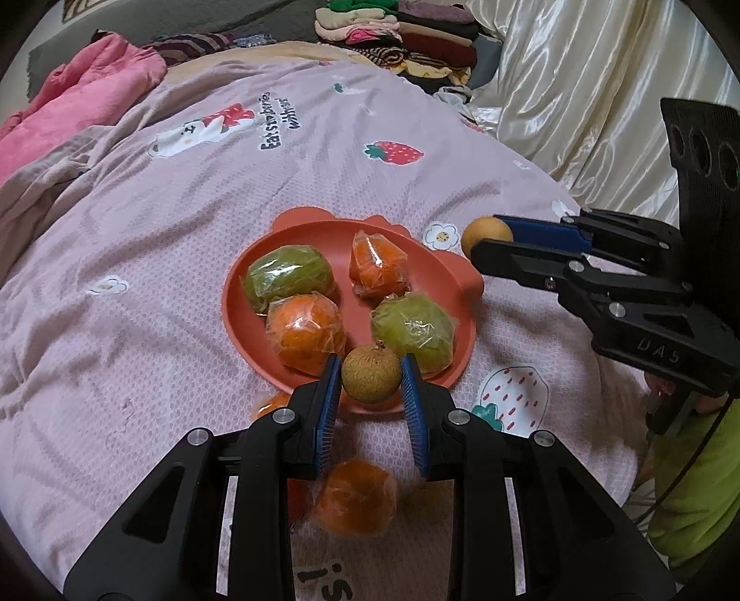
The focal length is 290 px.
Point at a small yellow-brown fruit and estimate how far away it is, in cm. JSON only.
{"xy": [486, 230], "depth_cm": 12.5}
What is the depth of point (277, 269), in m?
0.152
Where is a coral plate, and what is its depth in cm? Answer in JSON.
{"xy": [233, 296], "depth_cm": 15.9}
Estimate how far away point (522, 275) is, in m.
0.107
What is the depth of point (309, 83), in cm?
46.3
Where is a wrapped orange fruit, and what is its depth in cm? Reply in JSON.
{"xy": [356, 497], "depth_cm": 9.8}
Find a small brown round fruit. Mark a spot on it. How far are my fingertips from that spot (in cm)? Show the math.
Where the fingertips would meet: pixel (369, 370), depth ≈ 13.1 cm
Small brown round fruit: pixel (371, 377), depth ≈ 10.8 cm
Forward = object depth − fingertip depth = 10.8 − 13.1 = -2.3 cm
Right of the fingertips ≈ 0.1 cm
Down from the fingertips ≈ -0.3 cm
Total distance = √(forward² + right² + down²) = √((-2.3)² + 0.1² + (-0.3)²) = 2.3 cm
